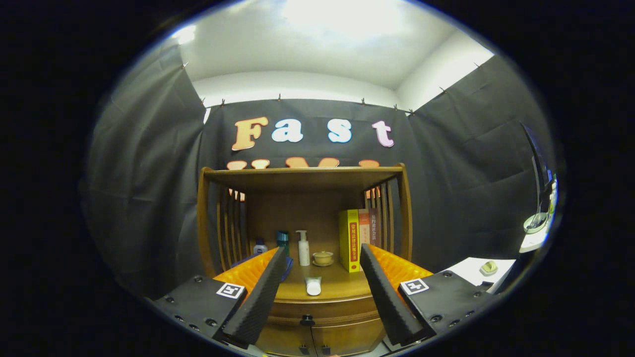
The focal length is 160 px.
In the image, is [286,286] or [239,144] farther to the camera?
[239,144]

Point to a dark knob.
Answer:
(307, 321)

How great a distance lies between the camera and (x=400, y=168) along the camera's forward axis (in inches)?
16.09

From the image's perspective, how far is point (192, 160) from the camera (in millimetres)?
907

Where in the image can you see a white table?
(484, 270)

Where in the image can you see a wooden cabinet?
(327, 307)

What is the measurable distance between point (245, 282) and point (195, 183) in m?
1.187

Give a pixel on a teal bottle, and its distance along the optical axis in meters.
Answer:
[283, 240], 0.614 meters

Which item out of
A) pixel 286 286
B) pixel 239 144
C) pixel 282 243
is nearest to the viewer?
pixel 286 286

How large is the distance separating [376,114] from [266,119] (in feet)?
3.142

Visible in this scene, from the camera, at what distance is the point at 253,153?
1005 mm

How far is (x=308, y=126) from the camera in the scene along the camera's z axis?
1107 mm

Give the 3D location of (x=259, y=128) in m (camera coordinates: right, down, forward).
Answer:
(-0.451, -0.470, 1.057)

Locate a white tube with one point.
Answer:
[312, 286]

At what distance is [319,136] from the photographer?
1.099 meters

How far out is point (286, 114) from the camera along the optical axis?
1113 mm

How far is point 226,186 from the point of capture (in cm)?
49.9

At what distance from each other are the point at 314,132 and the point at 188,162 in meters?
0.973

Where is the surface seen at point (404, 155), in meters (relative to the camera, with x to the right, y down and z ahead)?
(0.690, -0.283, 1.216)

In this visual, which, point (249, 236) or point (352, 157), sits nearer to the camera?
point (249, 236)

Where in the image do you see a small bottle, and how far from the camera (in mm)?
[259, 247], 614 mm

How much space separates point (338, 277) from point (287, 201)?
16.41 inches

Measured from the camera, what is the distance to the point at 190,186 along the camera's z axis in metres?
0.863
